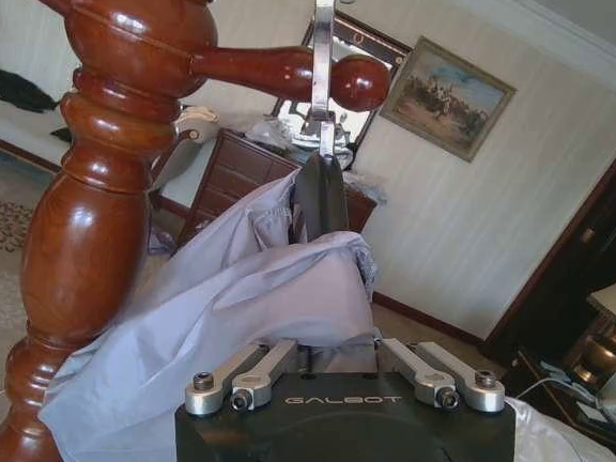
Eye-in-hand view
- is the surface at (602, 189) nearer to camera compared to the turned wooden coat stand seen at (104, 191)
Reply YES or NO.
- NO
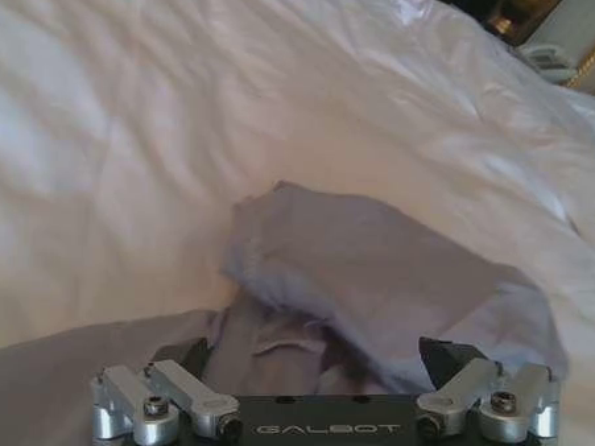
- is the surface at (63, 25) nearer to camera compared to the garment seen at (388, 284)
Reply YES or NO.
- NO
